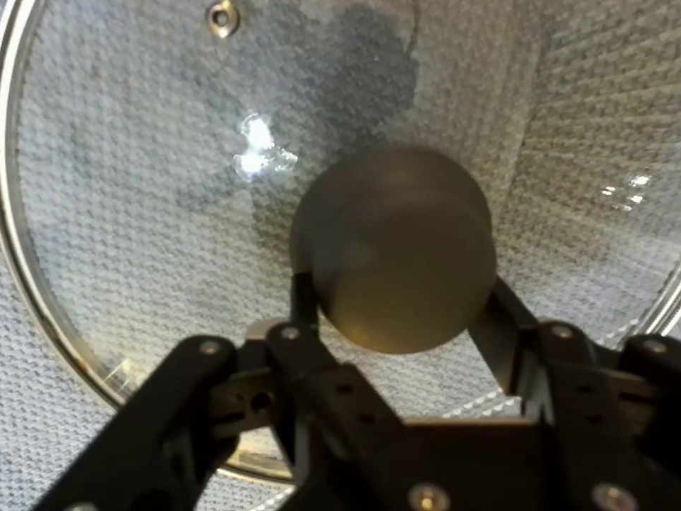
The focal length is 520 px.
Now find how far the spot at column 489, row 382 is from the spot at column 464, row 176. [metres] 0.118 metres
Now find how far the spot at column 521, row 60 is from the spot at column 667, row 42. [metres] 0.046 metres
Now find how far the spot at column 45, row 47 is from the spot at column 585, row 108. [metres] 0.181 metres
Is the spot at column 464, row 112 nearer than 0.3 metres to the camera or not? yes
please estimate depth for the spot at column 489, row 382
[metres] 0.239 metres
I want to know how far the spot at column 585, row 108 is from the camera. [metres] 0.185 metres
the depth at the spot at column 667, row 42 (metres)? 0.176 metres
